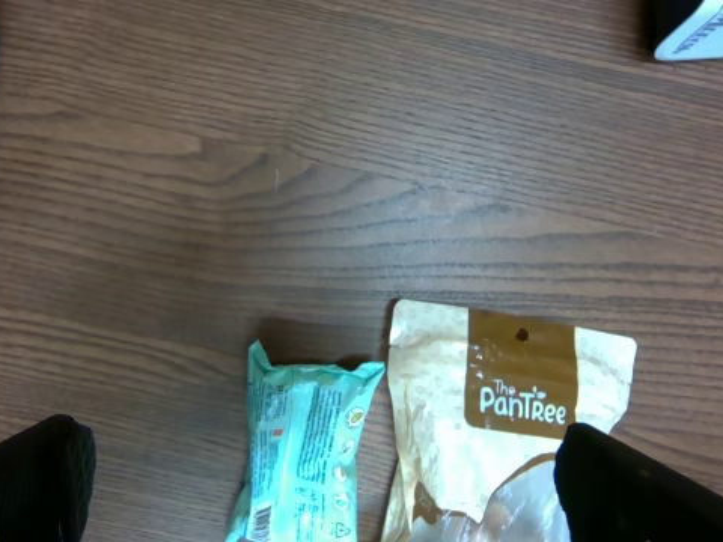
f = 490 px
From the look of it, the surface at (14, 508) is 3 inches from the camera.
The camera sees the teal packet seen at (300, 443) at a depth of 11 inches.
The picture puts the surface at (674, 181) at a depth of 12 inches.
